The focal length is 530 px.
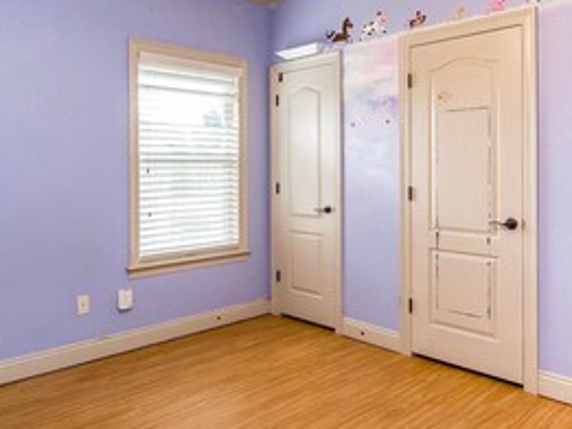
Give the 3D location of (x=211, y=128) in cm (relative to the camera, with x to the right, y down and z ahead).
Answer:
(-61, -73, 429)

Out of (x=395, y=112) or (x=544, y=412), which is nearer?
(x=544, y=412)

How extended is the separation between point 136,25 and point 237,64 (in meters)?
0.93

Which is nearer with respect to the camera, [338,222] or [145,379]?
[145,379]

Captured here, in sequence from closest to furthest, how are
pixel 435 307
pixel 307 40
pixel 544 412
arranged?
pixel 544 412
pixel 435 307
pixel 307 40

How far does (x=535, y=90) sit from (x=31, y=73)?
3059 mm

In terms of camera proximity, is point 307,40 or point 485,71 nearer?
point 485,71

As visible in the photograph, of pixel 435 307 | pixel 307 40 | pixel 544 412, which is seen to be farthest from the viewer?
pixel 307 40

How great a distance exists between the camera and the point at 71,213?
11.6 ft

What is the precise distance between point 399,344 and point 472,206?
112 centimetres

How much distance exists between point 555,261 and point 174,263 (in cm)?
258

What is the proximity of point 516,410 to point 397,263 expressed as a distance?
1204 mm

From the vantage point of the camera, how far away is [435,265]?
358 centimetres

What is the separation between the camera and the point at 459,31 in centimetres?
331

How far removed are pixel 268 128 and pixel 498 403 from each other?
2.78 meters

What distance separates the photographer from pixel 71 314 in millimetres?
3568

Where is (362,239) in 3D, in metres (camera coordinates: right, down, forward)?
(0.57, 0.17, 4.04)

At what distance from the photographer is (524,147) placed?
3.08m

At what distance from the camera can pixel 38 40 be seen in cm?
332

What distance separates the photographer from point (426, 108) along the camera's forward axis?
3.53 metres

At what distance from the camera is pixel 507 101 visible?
3.14 m

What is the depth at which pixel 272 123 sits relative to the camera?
4629 mm

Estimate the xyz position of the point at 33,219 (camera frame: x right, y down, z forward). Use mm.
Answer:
(-1598, 17, 3376)
